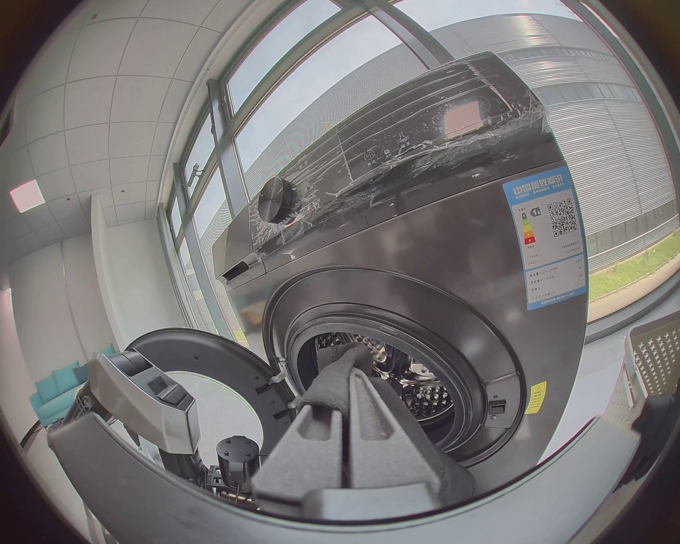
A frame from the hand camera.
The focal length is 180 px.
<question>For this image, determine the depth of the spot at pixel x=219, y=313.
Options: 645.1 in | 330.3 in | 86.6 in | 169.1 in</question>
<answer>86.6 in</answer>
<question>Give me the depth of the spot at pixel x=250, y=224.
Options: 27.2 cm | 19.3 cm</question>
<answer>27.2 cm</answer>
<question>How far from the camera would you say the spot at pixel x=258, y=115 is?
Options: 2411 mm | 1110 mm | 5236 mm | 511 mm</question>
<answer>1110 mm</answer>
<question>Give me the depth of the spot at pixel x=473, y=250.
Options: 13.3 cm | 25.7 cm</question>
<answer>13.3 cm</answer>
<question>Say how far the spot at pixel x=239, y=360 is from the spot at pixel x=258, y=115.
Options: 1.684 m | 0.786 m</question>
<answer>1.684 m</answer>
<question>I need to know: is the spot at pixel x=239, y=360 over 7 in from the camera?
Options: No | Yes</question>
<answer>Yes</answer>
